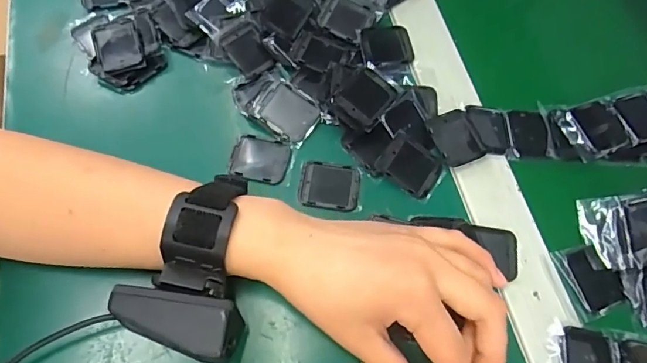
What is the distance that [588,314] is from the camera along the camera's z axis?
0.279 metres

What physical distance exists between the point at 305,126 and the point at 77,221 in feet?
0.512

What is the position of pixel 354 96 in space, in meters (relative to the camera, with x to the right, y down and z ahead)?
(0.022, -0.058, 0.310)

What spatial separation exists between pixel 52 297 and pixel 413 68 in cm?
29.1

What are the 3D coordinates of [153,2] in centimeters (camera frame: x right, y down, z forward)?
(-13.2, -13.9, 35.0)

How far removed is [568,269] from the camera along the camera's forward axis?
28.6 centimetres

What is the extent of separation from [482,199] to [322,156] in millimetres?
113

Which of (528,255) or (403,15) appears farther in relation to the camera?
(403,15)

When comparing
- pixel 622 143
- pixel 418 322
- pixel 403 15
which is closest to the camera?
pixel 418 322

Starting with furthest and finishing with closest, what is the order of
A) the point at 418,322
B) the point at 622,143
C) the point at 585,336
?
the point at 622,143 → the point at 585,336 → the point at 418,322

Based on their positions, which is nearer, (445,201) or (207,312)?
(207,312)

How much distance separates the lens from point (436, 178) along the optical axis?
31.1 centimetres

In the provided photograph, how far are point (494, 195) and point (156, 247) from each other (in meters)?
0.217

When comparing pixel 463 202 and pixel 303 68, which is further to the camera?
pixel 303 68

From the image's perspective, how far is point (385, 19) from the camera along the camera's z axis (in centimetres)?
35.6

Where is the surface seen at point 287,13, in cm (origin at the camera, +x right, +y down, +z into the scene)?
(-2.7, -12.7, 34.0)

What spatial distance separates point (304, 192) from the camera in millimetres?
305

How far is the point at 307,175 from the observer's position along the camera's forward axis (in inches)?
12.17

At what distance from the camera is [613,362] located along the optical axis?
264mm

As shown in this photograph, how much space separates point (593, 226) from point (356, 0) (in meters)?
0.239

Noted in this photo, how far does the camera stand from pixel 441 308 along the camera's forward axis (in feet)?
0.716

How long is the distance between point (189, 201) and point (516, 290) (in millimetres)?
204

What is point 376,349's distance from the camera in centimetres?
23.5
